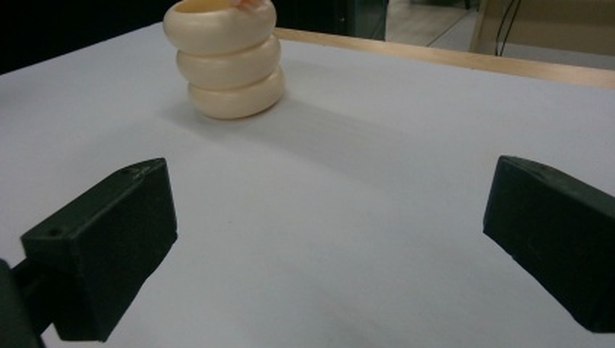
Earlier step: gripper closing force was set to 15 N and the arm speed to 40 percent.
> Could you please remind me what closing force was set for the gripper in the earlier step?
The gripper closing force was set to 15 N.
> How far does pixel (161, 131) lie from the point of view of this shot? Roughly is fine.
31 cm
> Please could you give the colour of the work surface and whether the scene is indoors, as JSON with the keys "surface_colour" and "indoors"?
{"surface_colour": "white", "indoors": true}
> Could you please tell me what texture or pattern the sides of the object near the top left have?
Smooth, stacked rounded rings
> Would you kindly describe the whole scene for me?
Two dark gripper jaws are open over a mostly bare white surface with a light wood-coloured edge. Toward the top left stands a cream, ringed container with something pinkish at its rim. Behind the surface, part of a room's floor and some thin cables can be seen.
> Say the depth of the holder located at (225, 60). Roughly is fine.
28 cm
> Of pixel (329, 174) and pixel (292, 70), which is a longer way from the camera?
Pixel (292, 70)
